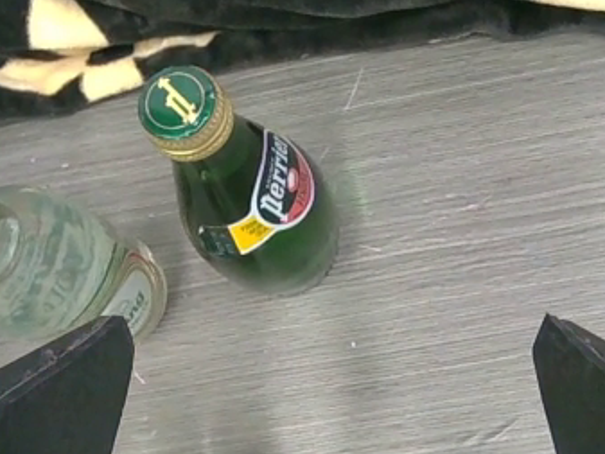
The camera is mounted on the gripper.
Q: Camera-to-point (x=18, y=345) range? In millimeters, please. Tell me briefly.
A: The depth is 405 millimetres.
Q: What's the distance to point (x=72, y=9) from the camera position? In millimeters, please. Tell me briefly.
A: The depth is 404 millimetres.
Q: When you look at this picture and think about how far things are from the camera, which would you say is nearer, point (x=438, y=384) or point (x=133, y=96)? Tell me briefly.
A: That's point (x=438, y=384).
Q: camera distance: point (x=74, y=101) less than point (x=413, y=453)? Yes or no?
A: No.
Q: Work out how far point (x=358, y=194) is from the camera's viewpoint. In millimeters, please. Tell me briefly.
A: Approximately 396 millimetres.
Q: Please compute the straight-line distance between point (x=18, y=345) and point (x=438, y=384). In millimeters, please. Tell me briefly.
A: About 236 millimetres apart.
